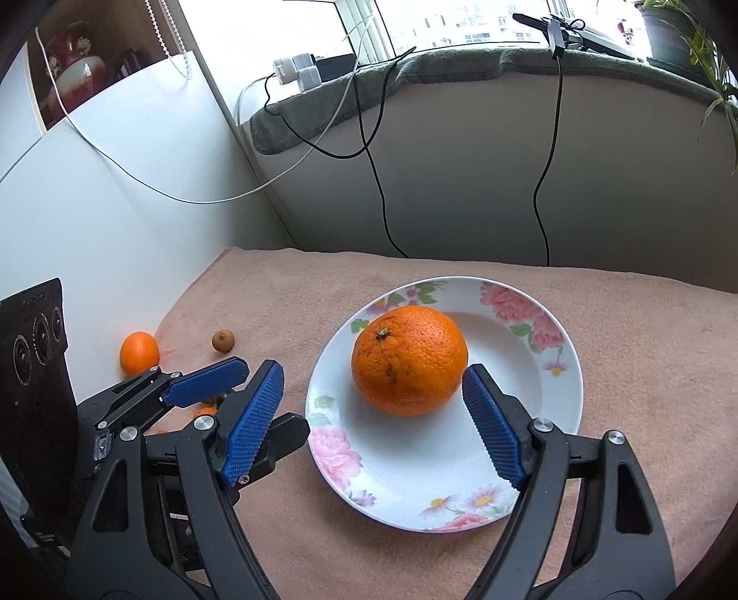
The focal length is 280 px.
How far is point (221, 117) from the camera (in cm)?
40.3
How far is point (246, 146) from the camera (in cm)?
45.2
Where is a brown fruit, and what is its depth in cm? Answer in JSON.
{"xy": [224, 340], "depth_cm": 28.0}
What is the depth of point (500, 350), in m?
0.182
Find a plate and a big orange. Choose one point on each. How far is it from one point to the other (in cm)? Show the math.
Plate: pixel (413, 473), depth ≈ 14.5 cm
Big orange: pixel (408, 359), depth ≈ 14.8 cm
Difference in the image plane ≈ 7.5 cm
Depth difference = 14.8 - 14.5 = 0.3 cm
Total distance = sqrt(difference in the image plane^2 + depth difference^2) = sqrt(7.5^2 + 0.3^2) = 7.5 cm
